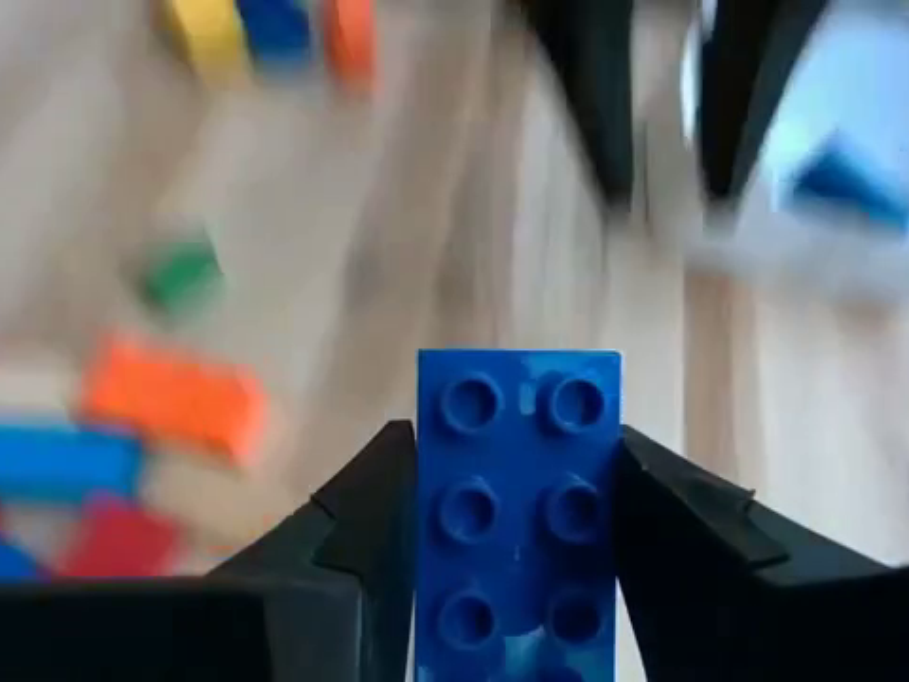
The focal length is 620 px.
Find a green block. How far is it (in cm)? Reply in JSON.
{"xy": [182, 277], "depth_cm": 25.7}
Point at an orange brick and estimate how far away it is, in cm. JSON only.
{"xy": [190, 400], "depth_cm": 23.6}
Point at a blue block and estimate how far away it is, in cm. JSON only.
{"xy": [517, 425], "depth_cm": 9.5}
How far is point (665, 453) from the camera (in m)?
0.091
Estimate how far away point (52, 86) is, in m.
0.316
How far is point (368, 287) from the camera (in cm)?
29.8
